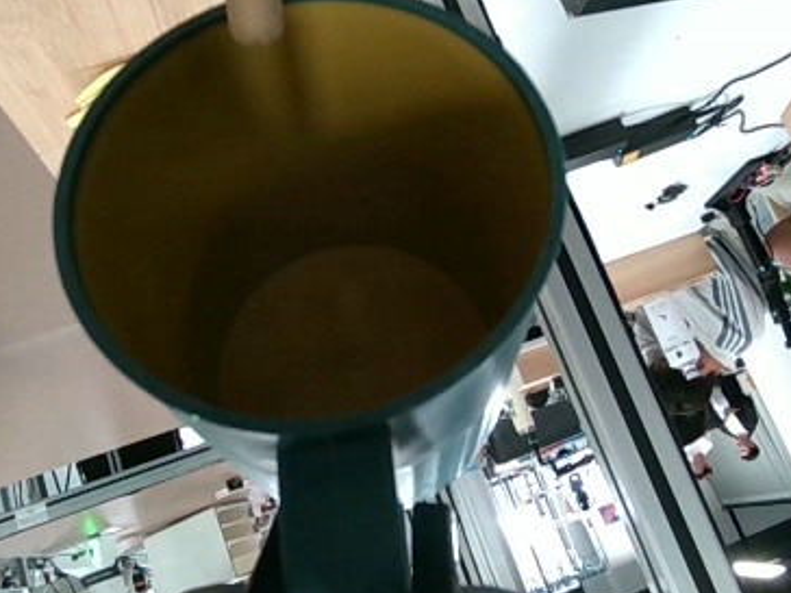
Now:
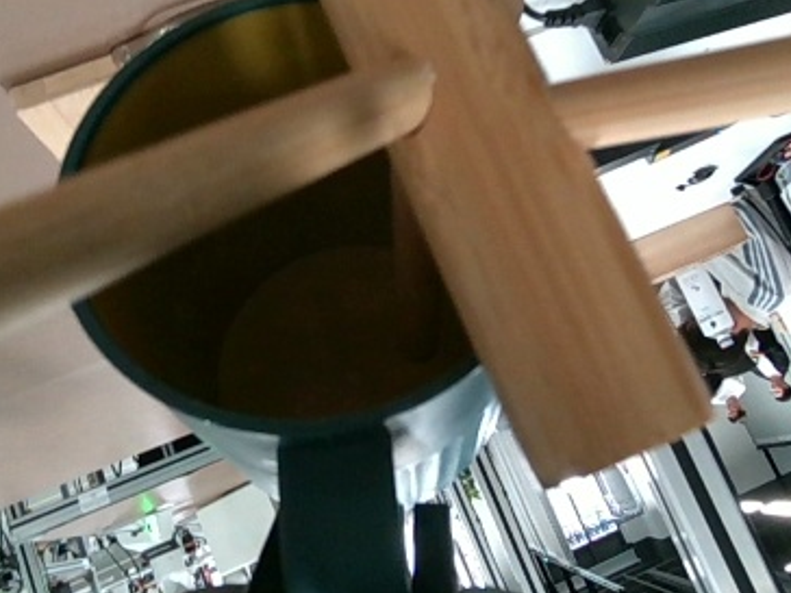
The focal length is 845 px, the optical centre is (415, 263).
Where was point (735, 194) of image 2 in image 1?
[705, 222]
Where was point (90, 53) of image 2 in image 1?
out of view
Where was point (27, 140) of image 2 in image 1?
out of view
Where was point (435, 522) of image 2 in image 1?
on the gripper
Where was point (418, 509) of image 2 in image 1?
on the gripper
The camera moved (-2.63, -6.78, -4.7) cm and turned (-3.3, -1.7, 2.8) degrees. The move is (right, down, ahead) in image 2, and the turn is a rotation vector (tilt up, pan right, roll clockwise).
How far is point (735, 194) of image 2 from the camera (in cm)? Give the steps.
Same point in image 1: (705, 222)
Lens distortion: small
Without the rotation = (705, 222) rotated by (3.3, 1.7, -2.8) degrees = (731, 157)
Parallax in y = 157 − 194 = -37 px
Pixels from centre = 157 − 263 = -106 px
Depth = (focal length × move down − pixels from centre × move ahead) / parallax = (845 × (-6.78) − (-106) × (-4.7)) / (-37) = (-5729.1 − 498.2) / (-37) = -6227.3 / (-37) = 168.3 cm
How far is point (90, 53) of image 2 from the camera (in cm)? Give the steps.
Same point in image 1: out of view, so can't triangulate
Estimated depth ≈ 46.3 cm
